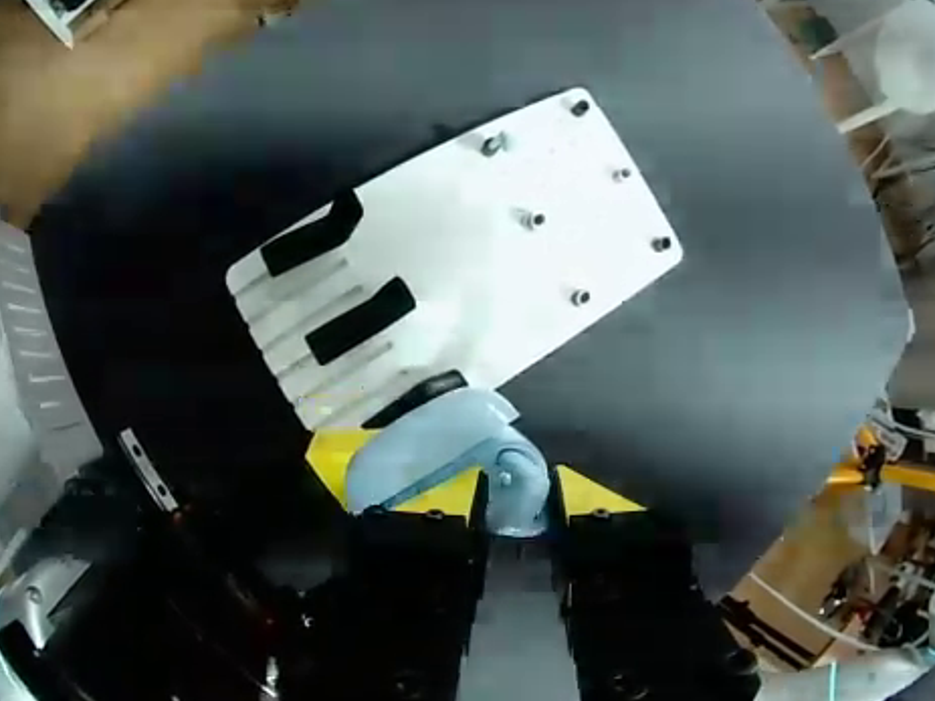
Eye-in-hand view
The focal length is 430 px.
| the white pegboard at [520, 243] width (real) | 6.3 in. |
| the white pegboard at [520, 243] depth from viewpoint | 11.2 in. |
